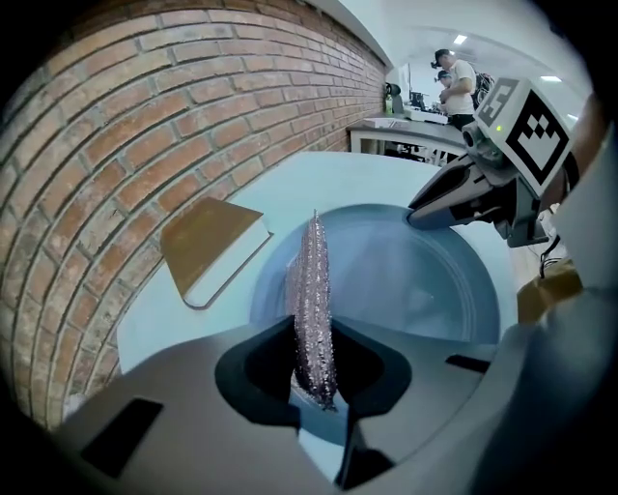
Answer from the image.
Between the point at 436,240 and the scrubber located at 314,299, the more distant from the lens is the point at 436,240.
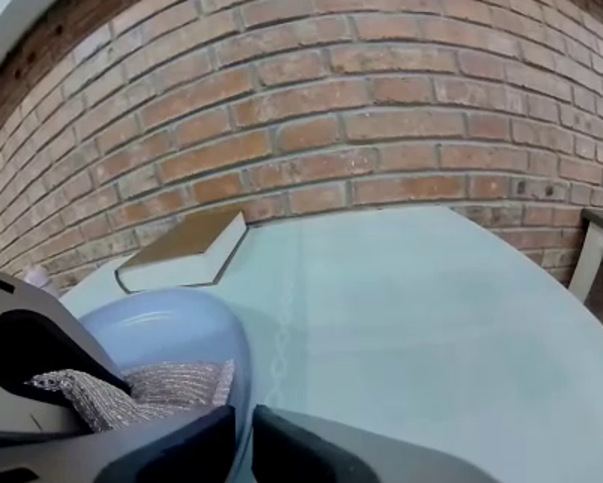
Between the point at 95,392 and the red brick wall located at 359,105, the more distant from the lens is the red brick wall located at 359,105.
